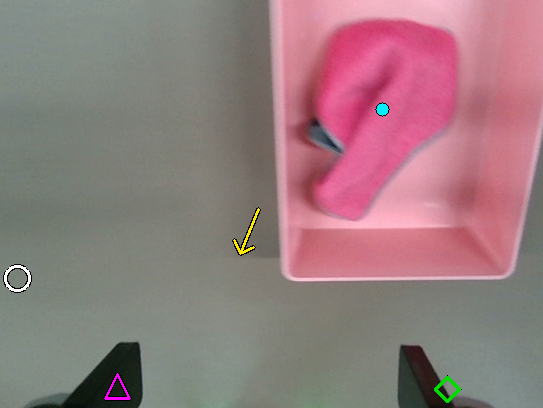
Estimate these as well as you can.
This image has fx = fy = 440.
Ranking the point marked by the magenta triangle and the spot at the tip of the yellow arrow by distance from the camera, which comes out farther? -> The spot at the tip of the yellow arrow.
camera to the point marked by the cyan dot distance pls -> 441 millimetres.
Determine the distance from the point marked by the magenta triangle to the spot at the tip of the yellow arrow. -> 434 millimetres.
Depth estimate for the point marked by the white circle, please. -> 606 millimetres.
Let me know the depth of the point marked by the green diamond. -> 636 millimetres.
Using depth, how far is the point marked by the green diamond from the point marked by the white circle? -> 625 millimetres.
